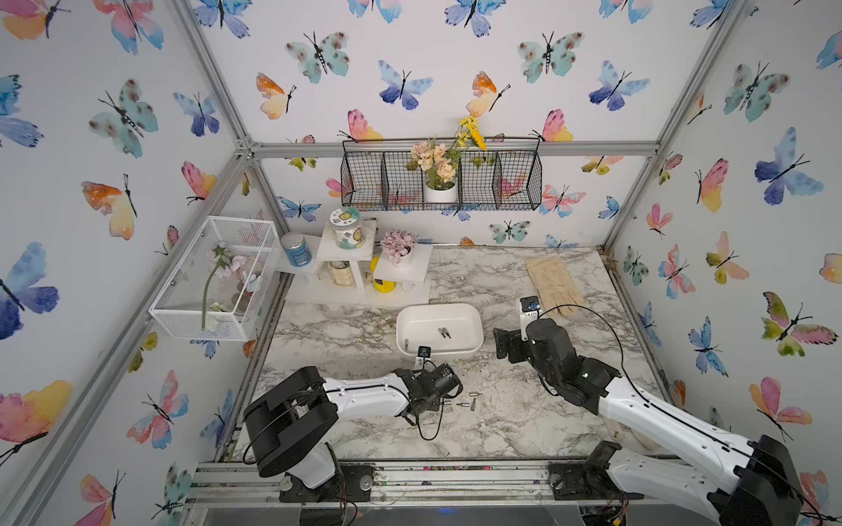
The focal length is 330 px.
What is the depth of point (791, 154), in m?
0.611
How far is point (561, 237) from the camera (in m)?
1.229
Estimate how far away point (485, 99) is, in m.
0.879
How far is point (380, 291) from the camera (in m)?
1.083
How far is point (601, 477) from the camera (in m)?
0.652
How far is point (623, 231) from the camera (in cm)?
118.2
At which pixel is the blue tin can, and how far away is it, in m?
(299, 254), 0.925 m
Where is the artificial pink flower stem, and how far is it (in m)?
(221, 257), 0.758 m
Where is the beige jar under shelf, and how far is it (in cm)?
(340, 272), 104.9 cm
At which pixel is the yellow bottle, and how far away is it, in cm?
(382, 286), 105.1 cm
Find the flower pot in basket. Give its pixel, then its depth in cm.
(437, 165), 82.5 cm
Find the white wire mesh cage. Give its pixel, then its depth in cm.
(225, 281), 76.6 cm
